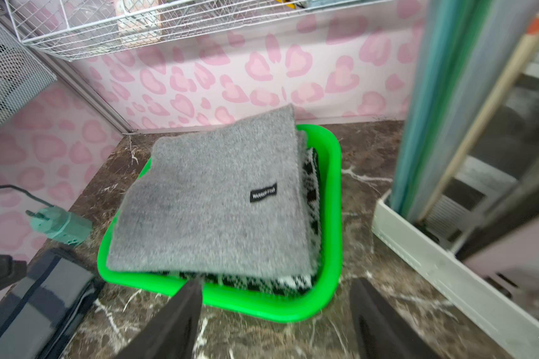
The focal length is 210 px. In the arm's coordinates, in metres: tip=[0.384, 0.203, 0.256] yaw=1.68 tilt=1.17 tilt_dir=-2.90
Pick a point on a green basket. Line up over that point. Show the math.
Green basket: pixel (278, 308)
Where the gripper would land: (326, 335)
Offset right in the image: about -0.038 m
Offset up in the image: about 0.015 m
Image right, in the arm's axes = (cos(yaw), sin(yaw)) = (cos(1.68), sin(1.68)) = (-0.109, 0.994)
Image up, in the arm's axes = (-sin(yaw), cos(yaw)) = (-0.994, -0.109)
Move = offset right * image right + offset up * image up = -0.038 * (-0.109, 0.994) + 0.015 * (-0.994, -0.109) = (-0.011, -0.039) m
Target = tip + move = (0.384, 0.203) + (-0.011, -0.039) = (0.373, 0.164) m
Length of the move = sqrt((-0.011)^2 + (-0.039)^2) = 0.041 m
Lined up already (within 0.02 m)? 0.041 >= 0.02, so no
